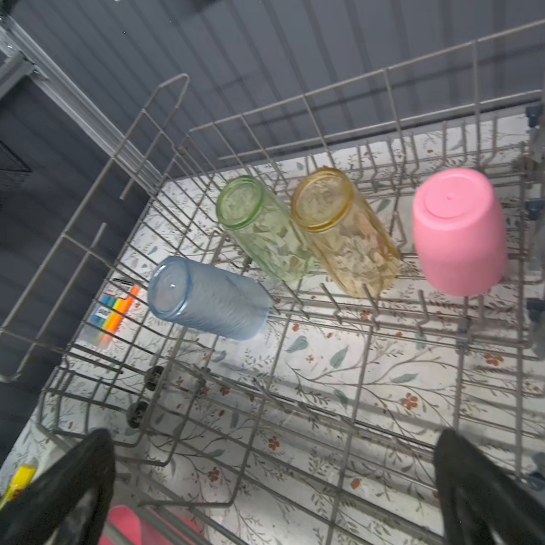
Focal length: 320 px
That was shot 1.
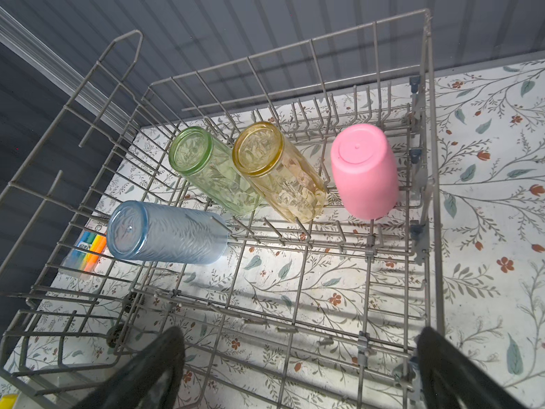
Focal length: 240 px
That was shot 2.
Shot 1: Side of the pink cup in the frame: right.
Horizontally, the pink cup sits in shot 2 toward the right.
